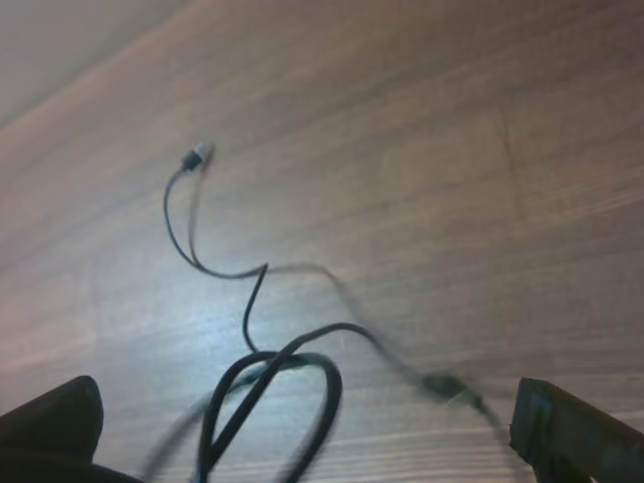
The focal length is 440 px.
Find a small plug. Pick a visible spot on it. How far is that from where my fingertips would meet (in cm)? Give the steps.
Where the fingertips would meet: pixel (313, 400), depth ≈ 9.5 cm
Small plug: pixel (199, 154), depth ≈ 46.2 cm
Forward = object depth - fingertip depth = 46.2 - 9.5 = 36.7 cm
Right of the fingertips ≈ -12.3 cm
Down from the fingertips ≈ -12.6 cm
Distance = √(forward² + right² + down²) = √(36.7² + (-12.3)² + (-12.6)²) = 40.7 cm
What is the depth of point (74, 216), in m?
0.541
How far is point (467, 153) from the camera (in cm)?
32.9
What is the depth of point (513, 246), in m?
0.300
